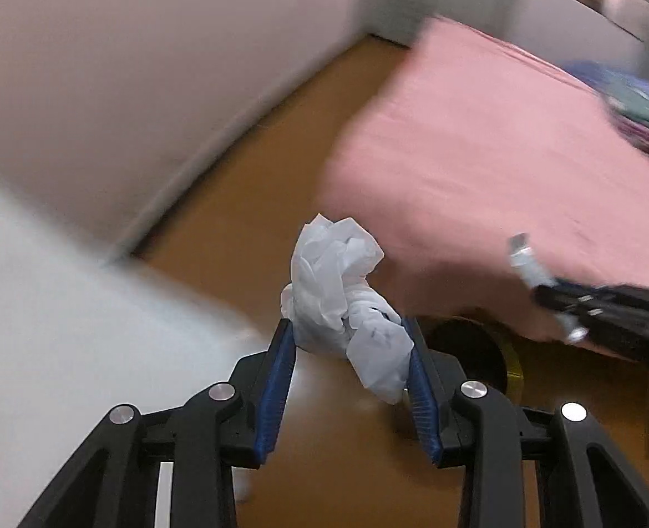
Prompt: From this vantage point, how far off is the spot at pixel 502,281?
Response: Approximately 527 millimetres.

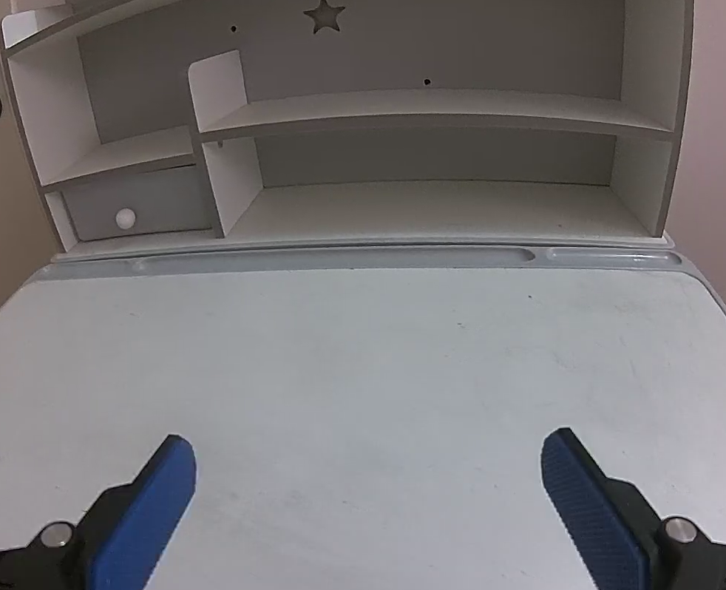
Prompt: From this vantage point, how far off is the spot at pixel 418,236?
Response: Approximately 447 millimetres.

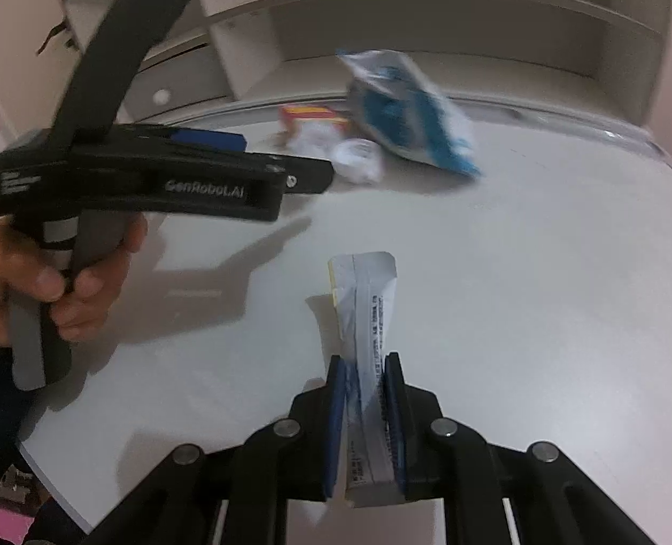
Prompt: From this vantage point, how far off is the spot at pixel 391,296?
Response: Approximately 130 millimetres.

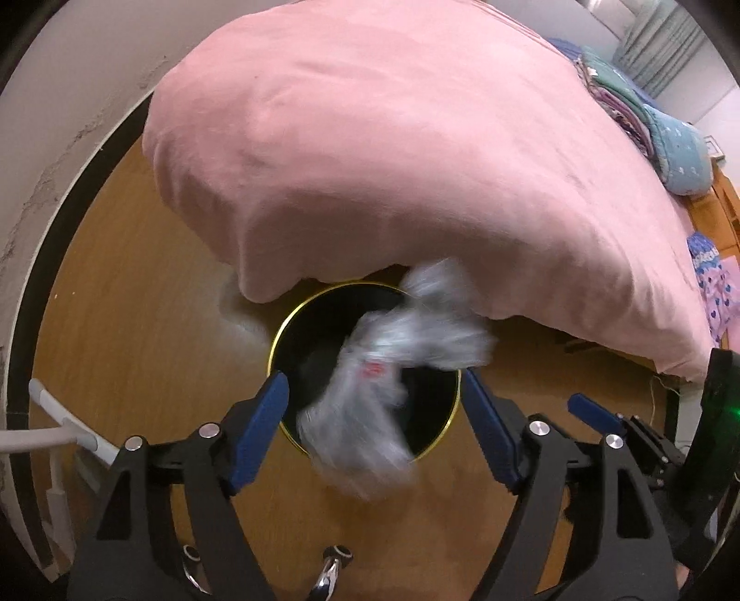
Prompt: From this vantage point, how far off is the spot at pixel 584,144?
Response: Approximately 405 millimetres.

